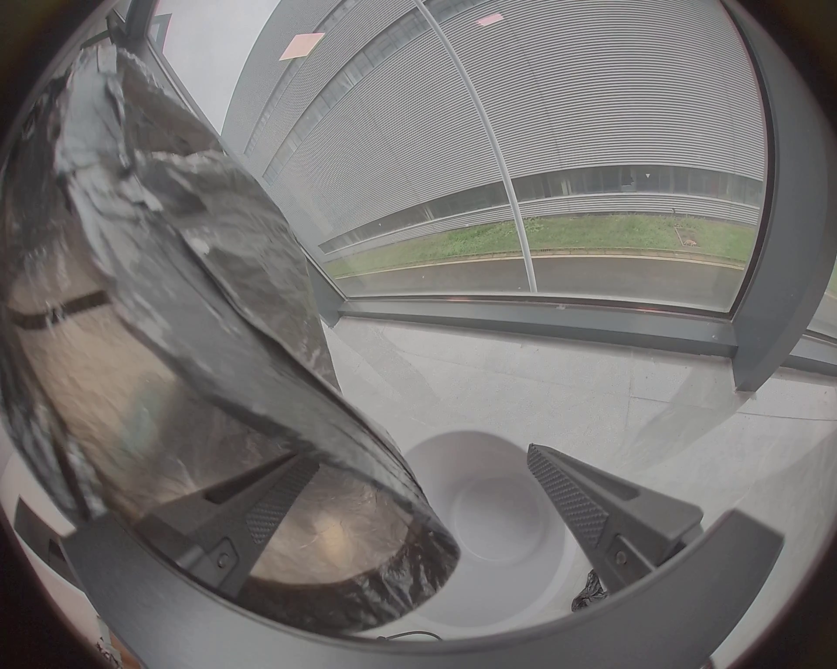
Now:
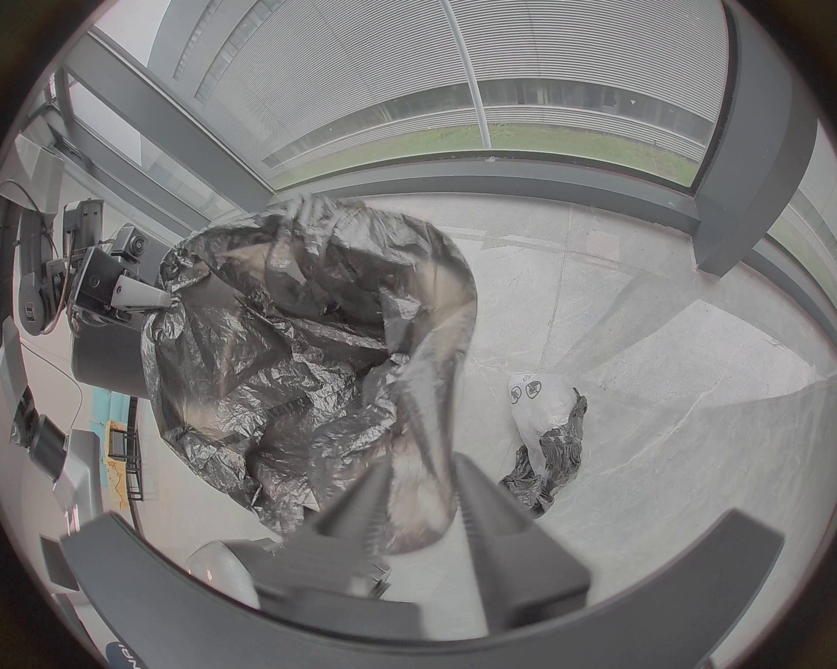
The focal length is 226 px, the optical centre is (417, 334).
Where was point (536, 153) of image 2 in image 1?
[600, 301]
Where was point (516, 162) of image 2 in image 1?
[584, 310]
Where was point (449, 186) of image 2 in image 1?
[524, 330]
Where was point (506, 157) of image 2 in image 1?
[574, 304]
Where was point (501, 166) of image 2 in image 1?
[571, 315]
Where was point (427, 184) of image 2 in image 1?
[504, 326]
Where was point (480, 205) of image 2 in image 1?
[553, 351]
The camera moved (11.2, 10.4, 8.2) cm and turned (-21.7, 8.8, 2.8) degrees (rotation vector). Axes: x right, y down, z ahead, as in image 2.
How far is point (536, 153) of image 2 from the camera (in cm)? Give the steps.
Same point in image 1: (600, 301)
Lens distortion: too large to triangulate
Estimated depth ≈ 35.1 cm
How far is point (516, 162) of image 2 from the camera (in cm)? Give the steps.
Same point in image 1: (584, 310)
Lens distortion: too large to triangulate
Estimated depth ≈ 37.1 cm
